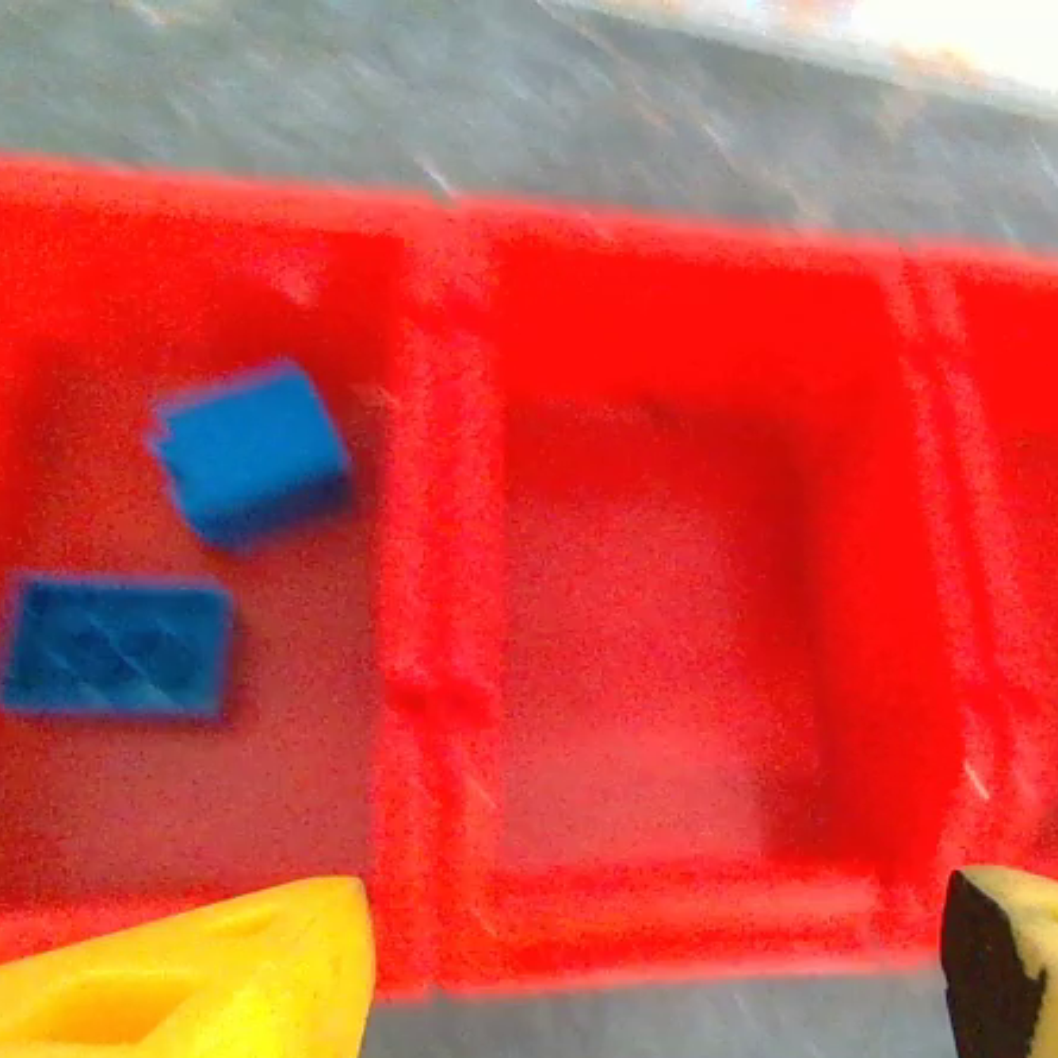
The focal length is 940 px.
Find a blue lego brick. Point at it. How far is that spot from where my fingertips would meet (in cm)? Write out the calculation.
Where the fingertips would meet: pixel (651, 919), depth: about 9.4 cm
Blue lego brick: pixel (98, 647), depth: about 22.8 cm
Forward = object depth - fingertip depth = 22.8 - 9.4 = 13.4 cm
Right of the fingertips: about -13.4 cm
Down from the fingertips: about -1.6 cm
Straight-line distance = sqrt(forward^2 + right^2 + down^2) = sqrt(13.4^2 + (-13.4)^2 + (-1.6)^2) = 19.0 cm
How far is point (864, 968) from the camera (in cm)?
25.8
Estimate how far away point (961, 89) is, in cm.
39.5
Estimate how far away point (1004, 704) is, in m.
0.205
